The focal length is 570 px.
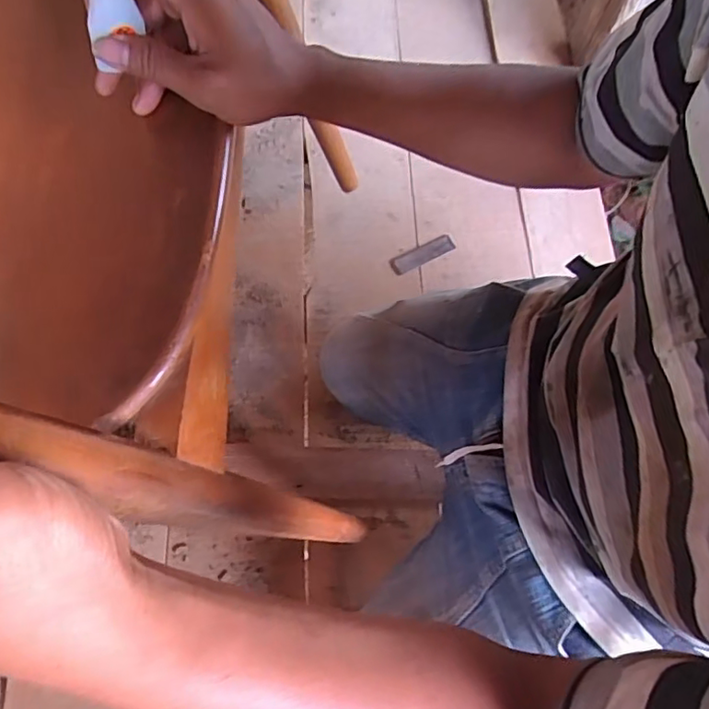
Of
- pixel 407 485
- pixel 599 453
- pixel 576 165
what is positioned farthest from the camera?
pixel 407 485

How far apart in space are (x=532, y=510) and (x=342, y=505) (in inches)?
14.27

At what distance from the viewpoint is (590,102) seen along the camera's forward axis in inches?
15.76

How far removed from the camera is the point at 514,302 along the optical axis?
1.993ft

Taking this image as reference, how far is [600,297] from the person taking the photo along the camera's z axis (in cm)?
47.7

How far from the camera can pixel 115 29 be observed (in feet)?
1.10

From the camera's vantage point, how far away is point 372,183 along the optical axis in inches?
40.50

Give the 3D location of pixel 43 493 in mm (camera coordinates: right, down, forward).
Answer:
(-86, 38, 159)

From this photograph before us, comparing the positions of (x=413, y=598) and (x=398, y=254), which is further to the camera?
(x=398, y=254)

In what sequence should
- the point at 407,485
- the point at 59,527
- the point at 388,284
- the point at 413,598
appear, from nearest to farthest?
the point at 59,527
the point at 413,598
the point at 407,485
the point at 388,284

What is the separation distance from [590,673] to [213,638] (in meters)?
0.19

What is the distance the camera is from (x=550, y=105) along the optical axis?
0.43 meters

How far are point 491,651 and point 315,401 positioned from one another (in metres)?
0.61

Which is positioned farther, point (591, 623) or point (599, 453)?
point (591, 623)

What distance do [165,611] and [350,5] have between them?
1427 mm

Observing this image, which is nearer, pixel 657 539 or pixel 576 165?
pixel 657 539

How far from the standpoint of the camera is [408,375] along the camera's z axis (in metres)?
0.68

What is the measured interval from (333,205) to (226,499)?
31.32 inches

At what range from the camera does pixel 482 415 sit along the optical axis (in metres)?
0.58

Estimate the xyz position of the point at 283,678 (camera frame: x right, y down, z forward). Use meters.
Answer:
(-0.027, 0.123, 0.218)

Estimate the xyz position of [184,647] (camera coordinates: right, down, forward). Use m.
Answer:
(-0.058, 0.101, 0.197)

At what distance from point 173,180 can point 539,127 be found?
27.1 cm

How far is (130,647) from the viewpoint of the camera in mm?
183
